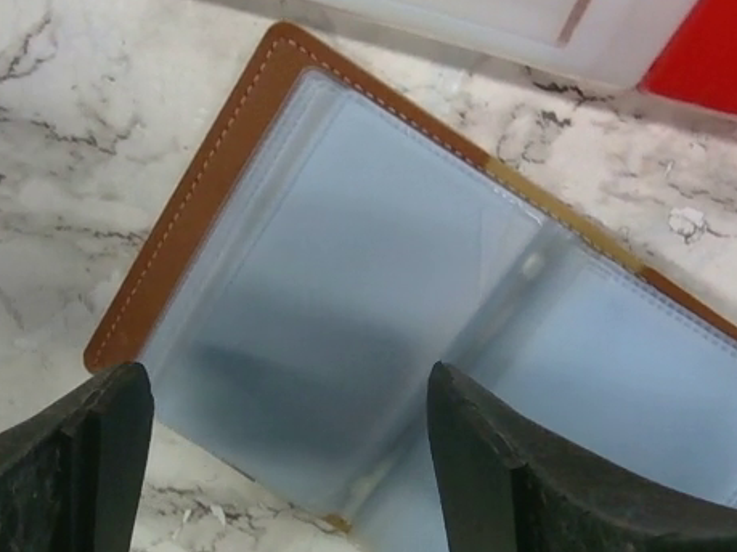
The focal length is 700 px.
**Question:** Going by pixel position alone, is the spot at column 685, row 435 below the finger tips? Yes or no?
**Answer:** yes

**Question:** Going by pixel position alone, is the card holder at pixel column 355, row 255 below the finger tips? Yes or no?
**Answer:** no

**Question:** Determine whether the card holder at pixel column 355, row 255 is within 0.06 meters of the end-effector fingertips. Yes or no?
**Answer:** yes

